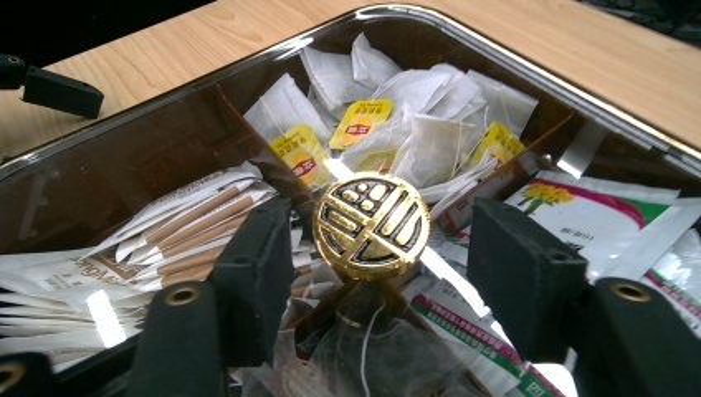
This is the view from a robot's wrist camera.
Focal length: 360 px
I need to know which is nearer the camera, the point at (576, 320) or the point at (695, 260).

That's the point at (576, 320).

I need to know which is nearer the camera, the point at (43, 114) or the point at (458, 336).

That's the point at (458, 336).

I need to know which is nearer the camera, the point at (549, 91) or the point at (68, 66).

That's the point at (549, 91).

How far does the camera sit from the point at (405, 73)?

19.3 cm.

